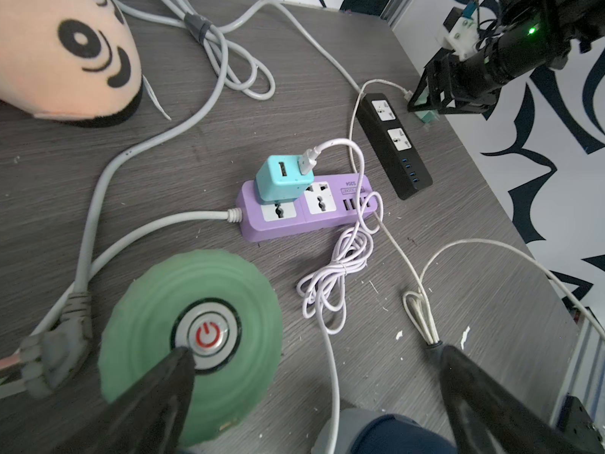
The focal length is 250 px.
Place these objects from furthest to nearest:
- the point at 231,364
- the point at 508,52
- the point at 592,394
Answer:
the point at 592,394 → the point at 508,52 → the point at 231,364

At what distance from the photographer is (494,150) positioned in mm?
529

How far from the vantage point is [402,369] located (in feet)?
0.909

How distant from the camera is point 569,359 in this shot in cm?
41.2

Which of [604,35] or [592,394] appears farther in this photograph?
[592,394]

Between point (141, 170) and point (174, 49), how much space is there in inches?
6.14

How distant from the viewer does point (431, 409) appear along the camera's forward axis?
0.905ft

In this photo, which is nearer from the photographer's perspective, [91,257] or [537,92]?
[91,257]

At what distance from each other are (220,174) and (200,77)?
120mm

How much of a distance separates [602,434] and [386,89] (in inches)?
23.69

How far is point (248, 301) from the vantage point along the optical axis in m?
0.125

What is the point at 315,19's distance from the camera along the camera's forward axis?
448mm

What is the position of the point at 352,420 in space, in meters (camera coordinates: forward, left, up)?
(0.207, -0.040, -0.144)

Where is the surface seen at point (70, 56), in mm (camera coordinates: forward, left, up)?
(166, 150, 103)

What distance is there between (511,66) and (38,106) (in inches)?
18.62

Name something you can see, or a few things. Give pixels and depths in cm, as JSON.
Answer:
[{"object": "teal adapter", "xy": [282, 177], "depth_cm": 20.4}, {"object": "mint green grinder", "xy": [161, 298], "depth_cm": 11.1}, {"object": "purple power strip", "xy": [294, 223], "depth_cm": 24.7}, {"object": "counter", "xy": [38, 196], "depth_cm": 19.6}]

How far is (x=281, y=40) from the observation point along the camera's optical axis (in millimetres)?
385

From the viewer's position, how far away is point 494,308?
1.243 feet
